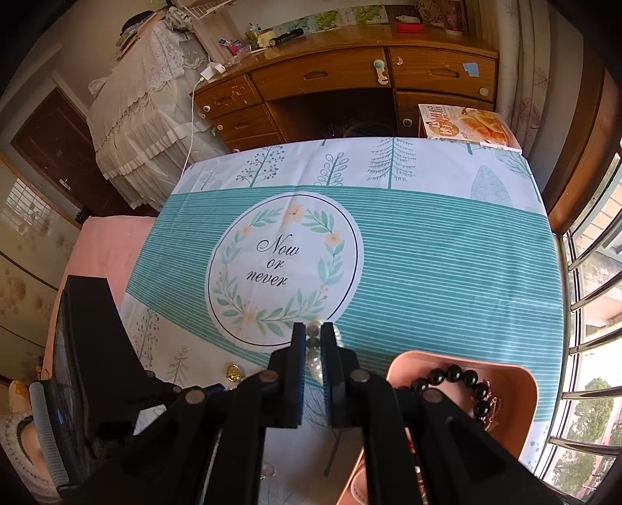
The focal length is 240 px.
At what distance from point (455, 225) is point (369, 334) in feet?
0.481

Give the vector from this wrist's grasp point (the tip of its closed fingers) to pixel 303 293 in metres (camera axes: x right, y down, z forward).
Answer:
(-0.010, -0.010, 0.114)

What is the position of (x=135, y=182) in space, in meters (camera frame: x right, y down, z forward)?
(-1.335, -0.643, 1.343)

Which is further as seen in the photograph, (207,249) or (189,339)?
(207,249)

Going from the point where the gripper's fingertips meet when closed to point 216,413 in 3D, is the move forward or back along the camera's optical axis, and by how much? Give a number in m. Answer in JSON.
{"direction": "back", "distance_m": 0.065}

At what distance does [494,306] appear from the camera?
172mm

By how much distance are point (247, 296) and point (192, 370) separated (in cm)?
11.9

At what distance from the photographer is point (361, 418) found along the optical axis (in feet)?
0.218

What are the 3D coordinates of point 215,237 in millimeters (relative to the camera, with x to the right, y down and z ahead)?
(-142, -45, 328)

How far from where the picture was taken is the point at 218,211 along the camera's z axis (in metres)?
0.351

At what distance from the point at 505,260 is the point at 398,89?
26.70 inches

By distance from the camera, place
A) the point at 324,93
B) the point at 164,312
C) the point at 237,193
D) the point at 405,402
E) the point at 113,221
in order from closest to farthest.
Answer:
the point at 405,402 → the point at 164,312 → the point at 237,193 → the point at 324,93 → the point at 113,221

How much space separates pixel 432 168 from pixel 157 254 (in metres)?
0.463

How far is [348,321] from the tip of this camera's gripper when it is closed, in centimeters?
9.4

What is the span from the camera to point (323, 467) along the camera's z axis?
161 mm

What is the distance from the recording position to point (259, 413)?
6.1 centimetres

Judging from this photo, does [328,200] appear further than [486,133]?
No

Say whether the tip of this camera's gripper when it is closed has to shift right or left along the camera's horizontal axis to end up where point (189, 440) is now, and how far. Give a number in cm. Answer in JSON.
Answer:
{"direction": "left", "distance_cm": 3.4}

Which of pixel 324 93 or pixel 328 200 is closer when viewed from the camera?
pixel 328 200

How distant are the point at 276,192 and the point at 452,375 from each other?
11.99 inches

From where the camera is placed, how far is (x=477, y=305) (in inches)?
7.08

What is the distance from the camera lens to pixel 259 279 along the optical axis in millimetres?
269

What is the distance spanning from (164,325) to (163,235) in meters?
0.184

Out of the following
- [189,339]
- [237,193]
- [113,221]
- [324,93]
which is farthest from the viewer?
[113,221]

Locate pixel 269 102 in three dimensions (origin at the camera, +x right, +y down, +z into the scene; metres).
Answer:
(-0.169, -0.660, 0.773)

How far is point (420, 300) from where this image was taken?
20.2 cm

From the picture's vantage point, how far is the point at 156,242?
0.386 m
